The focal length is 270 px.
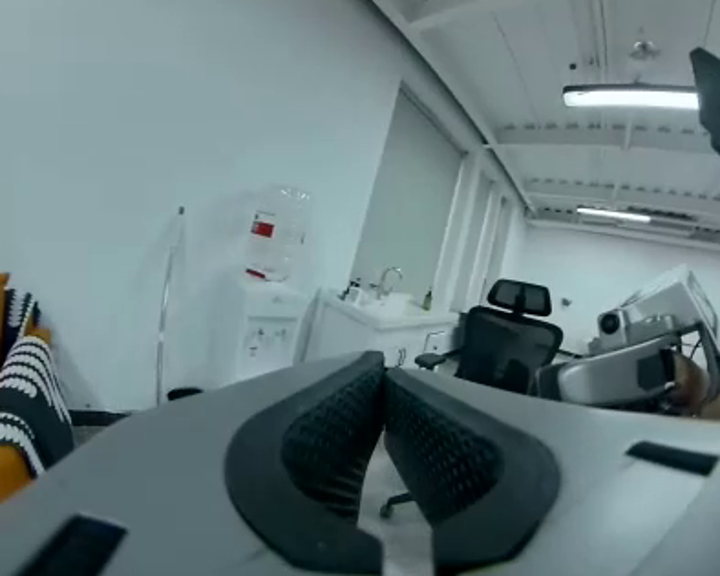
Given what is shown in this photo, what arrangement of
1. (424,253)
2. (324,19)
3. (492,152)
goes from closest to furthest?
(324,19) → (424,253) → (492,152)

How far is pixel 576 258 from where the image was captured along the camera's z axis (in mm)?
4498

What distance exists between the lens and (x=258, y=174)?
4.131 feet

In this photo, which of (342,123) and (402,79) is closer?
(342,123)

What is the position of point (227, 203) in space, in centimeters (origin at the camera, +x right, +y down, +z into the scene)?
(-63.2, -37.8, 120.2)

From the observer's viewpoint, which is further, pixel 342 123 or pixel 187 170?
pixel 342 123

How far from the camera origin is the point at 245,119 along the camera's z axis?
1.118 metres

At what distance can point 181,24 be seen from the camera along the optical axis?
2.455ft

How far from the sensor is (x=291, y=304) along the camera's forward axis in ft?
4.097

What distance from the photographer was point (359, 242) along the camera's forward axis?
206.9 cm

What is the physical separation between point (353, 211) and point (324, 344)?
0.868m

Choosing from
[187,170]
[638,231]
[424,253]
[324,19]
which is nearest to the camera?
[187,170]

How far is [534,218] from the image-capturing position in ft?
15.521

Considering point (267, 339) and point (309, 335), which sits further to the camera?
point (309, 335)

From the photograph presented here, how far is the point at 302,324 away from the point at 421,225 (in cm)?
157.6

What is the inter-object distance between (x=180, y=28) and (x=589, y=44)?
254.7cm

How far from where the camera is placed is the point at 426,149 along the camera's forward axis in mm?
2408

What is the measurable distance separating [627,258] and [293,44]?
6.102 metres

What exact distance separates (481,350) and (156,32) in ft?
7.150

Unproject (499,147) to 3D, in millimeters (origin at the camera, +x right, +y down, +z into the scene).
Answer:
(1711, -1675, 2820)

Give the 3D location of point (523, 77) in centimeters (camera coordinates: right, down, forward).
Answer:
(143.6, -179.5, 172.8)

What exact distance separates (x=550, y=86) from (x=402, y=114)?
4.637ft

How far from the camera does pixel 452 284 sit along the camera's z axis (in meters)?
3.152
